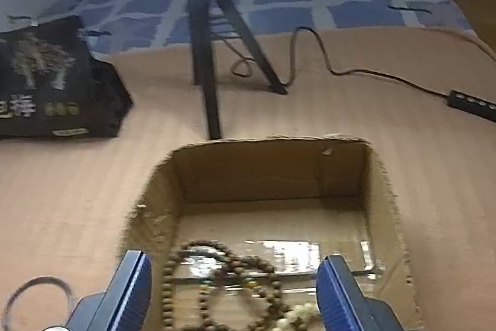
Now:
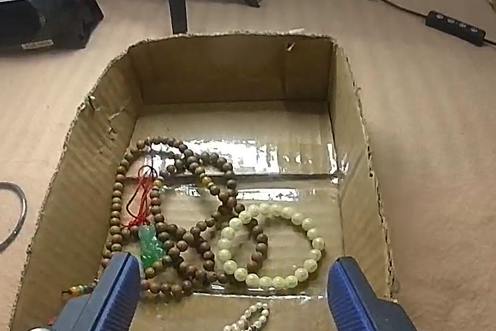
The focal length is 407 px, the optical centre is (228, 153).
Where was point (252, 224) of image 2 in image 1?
[298, 322]
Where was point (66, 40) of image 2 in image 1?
[99, 129]
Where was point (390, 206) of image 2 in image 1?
[421, 296]
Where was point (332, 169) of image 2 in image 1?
[368, 265]
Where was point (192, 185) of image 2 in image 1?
[238, 286]
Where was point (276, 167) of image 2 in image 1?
[316, 267]
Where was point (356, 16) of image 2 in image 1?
[380, 101]
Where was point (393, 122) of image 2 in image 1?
[421, 213]
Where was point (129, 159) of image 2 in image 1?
[175, 260]
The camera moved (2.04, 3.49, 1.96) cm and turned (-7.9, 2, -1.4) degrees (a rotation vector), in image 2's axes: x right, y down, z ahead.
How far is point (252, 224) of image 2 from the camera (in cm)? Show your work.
In image 1: (298, 322)
Lens distortion: too large to triangulate
Depth ≈ 25.2 cm
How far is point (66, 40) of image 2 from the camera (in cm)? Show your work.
In image 1: (99, 129)
Lens distortion: too large to triangulate
Depth ≈ 42.6 cm
